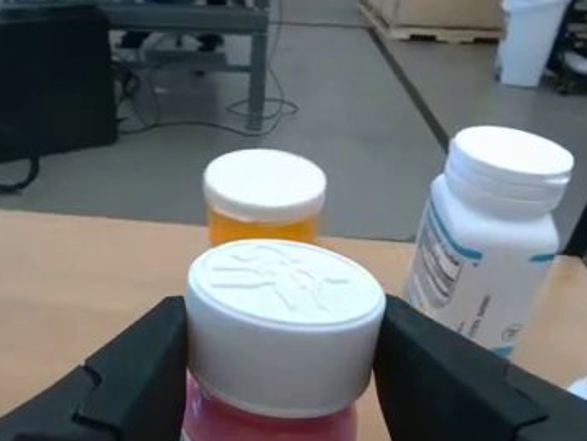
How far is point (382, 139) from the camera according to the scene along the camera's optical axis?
270.7 centimetres

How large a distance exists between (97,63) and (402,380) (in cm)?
217.0

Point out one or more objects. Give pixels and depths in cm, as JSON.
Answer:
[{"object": "blue label", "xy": [477, 247], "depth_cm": 19.8}, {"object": "red bottle", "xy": [278, 418], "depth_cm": 9.0}, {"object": "orange bottle", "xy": [265, 201], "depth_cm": 19.2}]

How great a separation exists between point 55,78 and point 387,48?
281.8 cm

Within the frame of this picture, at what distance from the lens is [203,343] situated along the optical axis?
0.297ft

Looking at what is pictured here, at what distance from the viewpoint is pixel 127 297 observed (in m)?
0.23

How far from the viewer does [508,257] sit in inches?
7.79

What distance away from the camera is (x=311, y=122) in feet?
9.16

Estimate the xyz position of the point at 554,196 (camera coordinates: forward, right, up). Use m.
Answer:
(0.193, 0.088, 0.008)

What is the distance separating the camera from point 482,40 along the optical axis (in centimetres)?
444.0

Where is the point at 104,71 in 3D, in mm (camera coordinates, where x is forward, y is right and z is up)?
(2044, -748, 588)

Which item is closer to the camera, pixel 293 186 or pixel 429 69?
pixel 293 186

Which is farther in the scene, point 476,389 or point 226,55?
point 226,55

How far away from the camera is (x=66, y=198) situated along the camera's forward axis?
1878 millimetres

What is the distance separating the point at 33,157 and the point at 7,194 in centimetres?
18.4

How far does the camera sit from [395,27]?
435.0 cm

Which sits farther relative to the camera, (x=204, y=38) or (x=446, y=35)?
(x=446, y=35)

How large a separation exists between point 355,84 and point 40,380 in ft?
10.97
